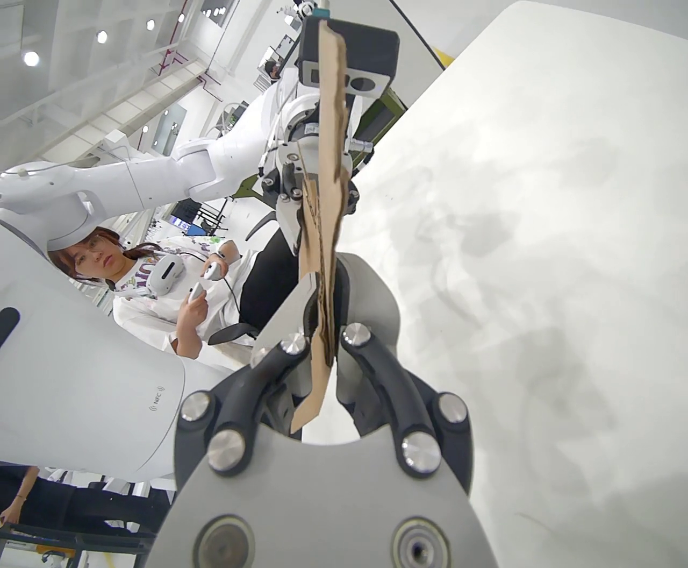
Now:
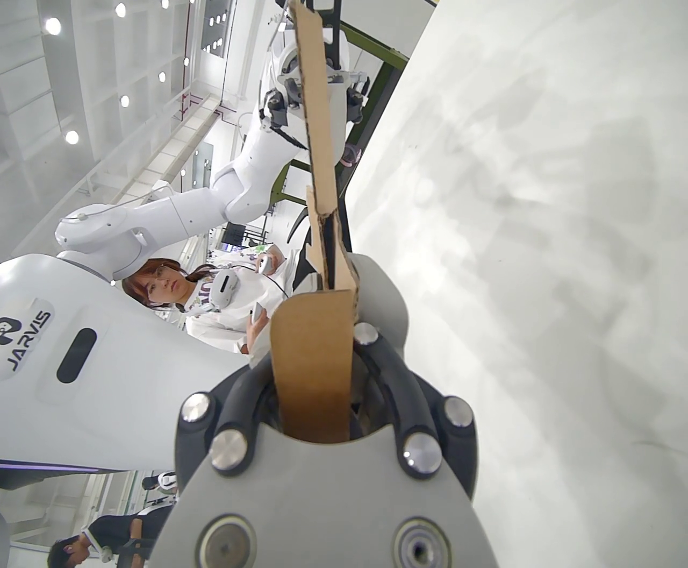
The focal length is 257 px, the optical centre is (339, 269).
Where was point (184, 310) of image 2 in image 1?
[114, 288]
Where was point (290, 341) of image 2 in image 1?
moved
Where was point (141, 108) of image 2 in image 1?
[118, 49]
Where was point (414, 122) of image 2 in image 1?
[396, 176]
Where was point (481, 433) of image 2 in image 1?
hidden
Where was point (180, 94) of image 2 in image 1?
[165, 48]
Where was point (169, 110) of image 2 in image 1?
[147, 60]
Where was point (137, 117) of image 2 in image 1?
[110, 57]
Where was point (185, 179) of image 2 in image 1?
[146, 137]
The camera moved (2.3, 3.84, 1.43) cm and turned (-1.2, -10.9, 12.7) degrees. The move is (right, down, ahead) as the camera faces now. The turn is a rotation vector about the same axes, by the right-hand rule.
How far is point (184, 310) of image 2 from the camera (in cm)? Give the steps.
Same point in image 1: (114, 288)
Lens distortion: too large to triangulate
Depth by eye ≈ 95.0 cm
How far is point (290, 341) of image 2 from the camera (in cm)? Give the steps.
Same point in image 1: it moved, so can't triangulate
Depth by eye ≈ 7.5 cm
